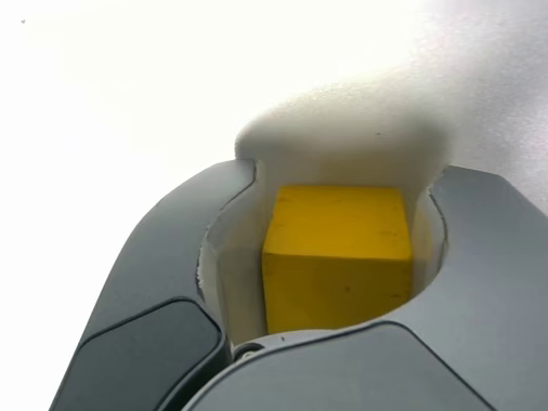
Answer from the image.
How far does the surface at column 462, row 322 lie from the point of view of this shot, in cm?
6.2 cm
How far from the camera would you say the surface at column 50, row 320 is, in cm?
19.9 cm
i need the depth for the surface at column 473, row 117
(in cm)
12.0 cm
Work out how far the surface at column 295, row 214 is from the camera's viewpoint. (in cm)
12.2 cm
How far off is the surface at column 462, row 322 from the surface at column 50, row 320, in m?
0.196 m
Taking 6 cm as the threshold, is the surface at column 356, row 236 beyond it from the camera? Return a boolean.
True
